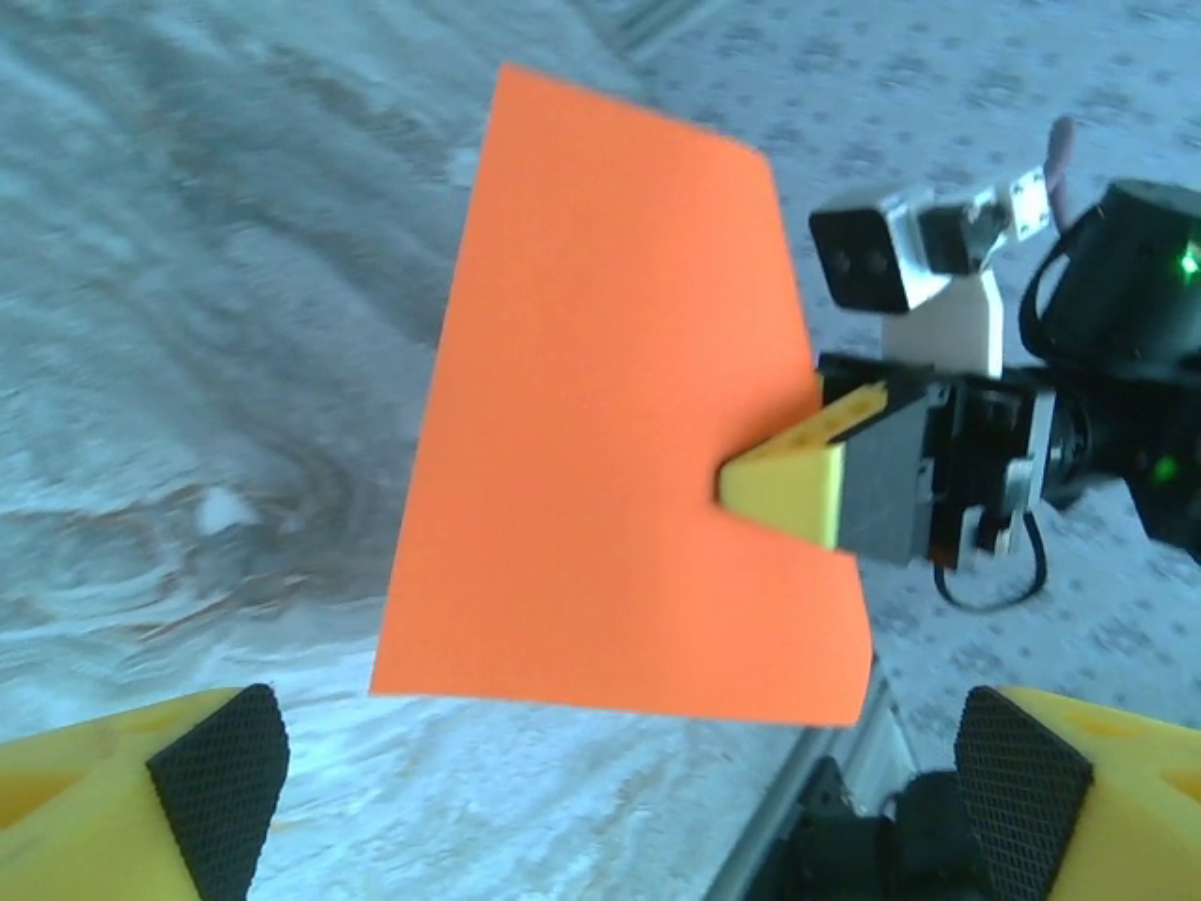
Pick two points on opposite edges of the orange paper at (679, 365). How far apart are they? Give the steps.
Actual span ≈ 18.1 cm
Edges: (614, 708), (723, 138)
Apparent span = √((723 - 614)² + (708 - 138)²) = 580 px
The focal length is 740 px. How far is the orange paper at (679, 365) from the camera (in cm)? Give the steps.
Distance = focal length × actual span / apparent span = 740 × 18.1 / 580 = 23.1 cm
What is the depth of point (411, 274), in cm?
39.9
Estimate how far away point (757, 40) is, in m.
0.768
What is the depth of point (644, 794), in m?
0.419
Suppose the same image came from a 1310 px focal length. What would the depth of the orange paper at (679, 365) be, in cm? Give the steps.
Distance = focal length × actual span / apparent span = 1310 × 18.1 / 580 = 40.9 cm
